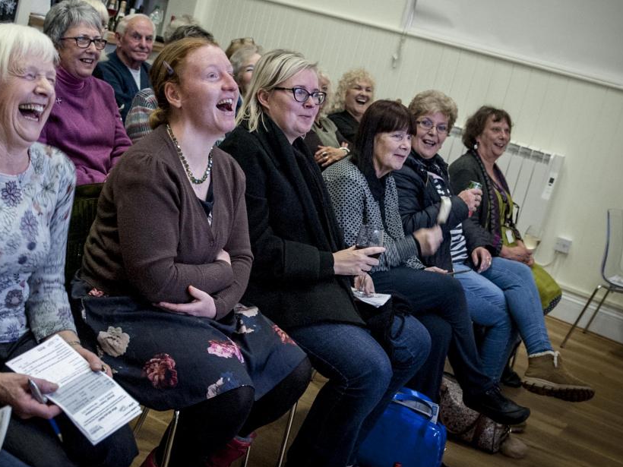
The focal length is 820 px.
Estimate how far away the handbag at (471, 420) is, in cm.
334.2
